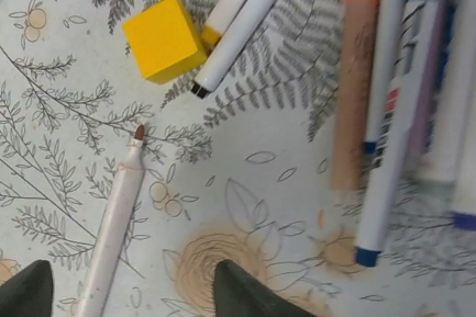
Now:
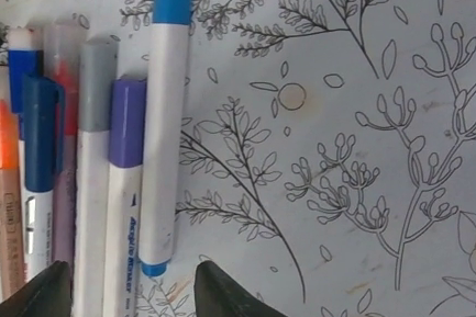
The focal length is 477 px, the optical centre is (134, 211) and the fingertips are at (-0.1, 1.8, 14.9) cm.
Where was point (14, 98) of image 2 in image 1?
out of view
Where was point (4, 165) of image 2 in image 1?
out of view
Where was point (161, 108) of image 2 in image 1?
out of view
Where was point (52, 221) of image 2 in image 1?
[427, 42]
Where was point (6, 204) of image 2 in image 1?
[363, 37]
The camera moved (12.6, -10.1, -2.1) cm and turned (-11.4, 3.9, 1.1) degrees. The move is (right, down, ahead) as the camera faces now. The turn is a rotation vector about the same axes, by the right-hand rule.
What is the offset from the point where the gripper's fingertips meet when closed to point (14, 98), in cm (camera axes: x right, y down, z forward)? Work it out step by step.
In image 1: out of view, so can't triangulate
Depth by eye: about 17.4 cm
Right of the camera = (x - centre x) * depth / focal length = (14 - 134) * 17.4 / 477 = -4.4 cm
Down from the camera = (y - centre y) * depth / focal length = (98 - 211) * 17.4 / 477 = -4.1 cm
Offset = (right, down, depth) - fingertips = (-4.4, -4.1, 17.4) - (-0.1, 1.8, 14.9) = (-4.3, -5.9, 2.5) cm
Between the fingers? no
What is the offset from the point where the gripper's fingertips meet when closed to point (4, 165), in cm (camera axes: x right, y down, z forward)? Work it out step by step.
In image 1: out of view, so can't triangulate
Depth by eye: about 18.7 cm
Right of the camera = (x - centre x) * depth / focal length = (4 - 134) * 18.7 / 477 = -5.1 cm
Down from the camera = (y - centre y) * depth / focal length = (165 - 211) * 18.7 / 477 = -1.8 cm
Offset = (right, down, depth) - fingertips = (-5.1, -1.8, 18.7) - (-0.1, 1.8, 14.9) = (-5.0, -3.6, 3.8) cm
Between the fingers? no
